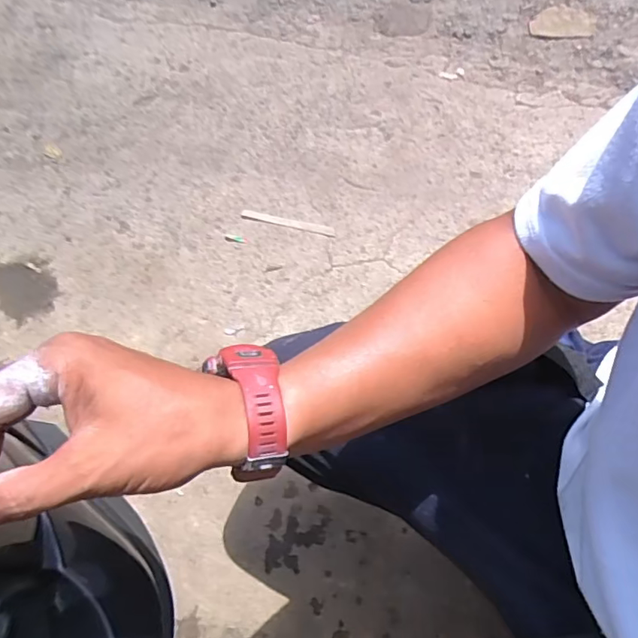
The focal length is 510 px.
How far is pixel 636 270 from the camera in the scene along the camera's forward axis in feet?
0.88

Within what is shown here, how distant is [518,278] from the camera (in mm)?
308

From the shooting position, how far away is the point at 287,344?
54.4 cm

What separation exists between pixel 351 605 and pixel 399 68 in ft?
3.85

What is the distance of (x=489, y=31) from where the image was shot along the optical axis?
134.2 centimetres

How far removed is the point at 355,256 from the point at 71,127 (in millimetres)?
759

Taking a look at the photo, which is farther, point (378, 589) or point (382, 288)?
point (382, 288)

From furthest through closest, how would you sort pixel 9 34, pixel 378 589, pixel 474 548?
pixel 9 34
pixel 378 589
pixel 474 548

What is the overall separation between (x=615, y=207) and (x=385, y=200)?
0.81 meters

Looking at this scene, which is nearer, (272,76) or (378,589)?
(378,589)

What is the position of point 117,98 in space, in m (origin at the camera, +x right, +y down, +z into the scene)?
(-0.486, -0.534, 1.278)

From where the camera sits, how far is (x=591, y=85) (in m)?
1.22

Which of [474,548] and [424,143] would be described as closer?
[474,548]

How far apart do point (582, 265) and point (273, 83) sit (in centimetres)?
113.2

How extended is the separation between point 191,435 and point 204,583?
59.9 cm

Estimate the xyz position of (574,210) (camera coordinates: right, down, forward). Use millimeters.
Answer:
(137, -58, 269)

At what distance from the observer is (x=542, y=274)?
311 mm

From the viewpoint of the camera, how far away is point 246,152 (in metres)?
1.14

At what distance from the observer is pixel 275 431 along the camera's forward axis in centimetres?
27.1

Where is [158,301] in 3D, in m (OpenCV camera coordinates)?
(-0.298, -0.032, 0.974)

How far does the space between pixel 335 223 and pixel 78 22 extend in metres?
1.03

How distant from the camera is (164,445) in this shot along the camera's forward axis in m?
0.24

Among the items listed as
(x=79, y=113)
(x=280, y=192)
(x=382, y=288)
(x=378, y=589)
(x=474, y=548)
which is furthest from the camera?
(x=79, y=113)
